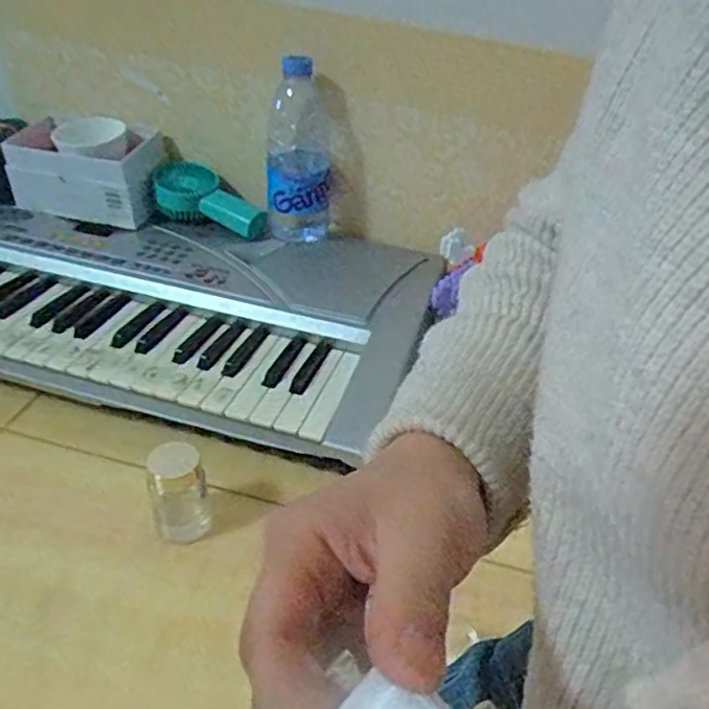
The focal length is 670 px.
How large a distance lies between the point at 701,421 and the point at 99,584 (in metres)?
0.49

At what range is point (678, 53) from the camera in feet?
0.60

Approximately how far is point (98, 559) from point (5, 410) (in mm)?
201

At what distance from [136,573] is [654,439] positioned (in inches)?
18.41

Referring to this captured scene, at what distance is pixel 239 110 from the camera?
80.3 centimetres

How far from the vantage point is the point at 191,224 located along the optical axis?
782mm

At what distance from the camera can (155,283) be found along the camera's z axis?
28.44 inches

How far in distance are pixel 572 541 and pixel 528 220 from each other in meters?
0.19

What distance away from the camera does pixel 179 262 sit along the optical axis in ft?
2.43

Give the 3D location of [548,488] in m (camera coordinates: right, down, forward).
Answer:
(0.063, 0.044, 0.216)

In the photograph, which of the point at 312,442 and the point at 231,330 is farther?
the point at 231,330

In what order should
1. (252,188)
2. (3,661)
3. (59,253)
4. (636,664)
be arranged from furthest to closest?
1. (252,188)
2. (59,253)
3. (3,661)
4. (636,664)

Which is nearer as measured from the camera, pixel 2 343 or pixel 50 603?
pixel 50 603

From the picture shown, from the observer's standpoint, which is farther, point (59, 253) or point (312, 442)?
point (59, 253)

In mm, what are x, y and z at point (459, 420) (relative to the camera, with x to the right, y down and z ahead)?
(41, 26, 261)

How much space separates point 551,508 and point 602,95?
136 mm

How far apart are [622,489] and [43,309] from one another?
0.64m

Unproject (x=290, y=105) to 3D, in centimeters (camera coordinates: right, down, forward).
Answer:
(-6.8, -26.6, 71.1)

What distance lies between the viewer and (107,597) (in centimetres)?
50.9

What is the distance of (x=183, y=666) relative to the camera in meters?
0.47

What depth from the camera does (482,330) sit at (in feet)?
1.02

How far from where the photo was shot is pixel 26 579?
1.683 feet

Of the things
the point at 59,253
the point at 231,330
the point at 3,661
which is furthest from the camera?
the point at 59,253
